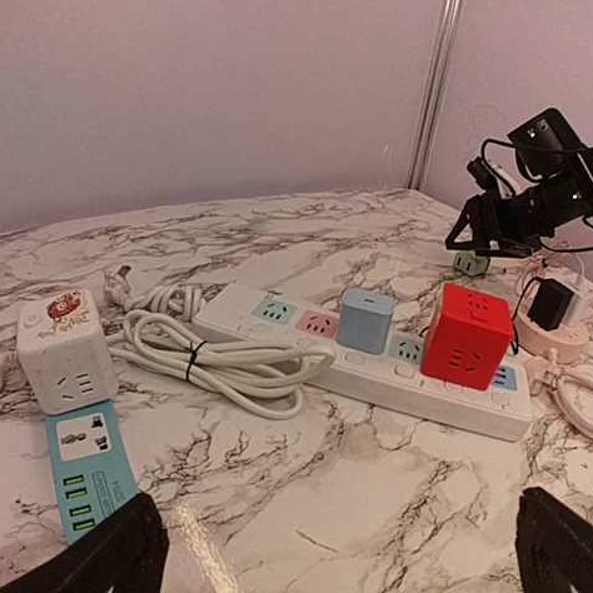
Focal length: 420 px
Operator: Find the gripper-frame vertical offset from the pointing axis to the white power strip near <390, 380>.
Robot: 10.5 cm down
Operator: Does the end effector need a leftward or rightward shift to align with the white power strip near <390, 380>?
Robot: right
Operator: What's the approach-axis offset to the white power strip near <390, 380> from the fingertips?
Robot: 20.8 cm
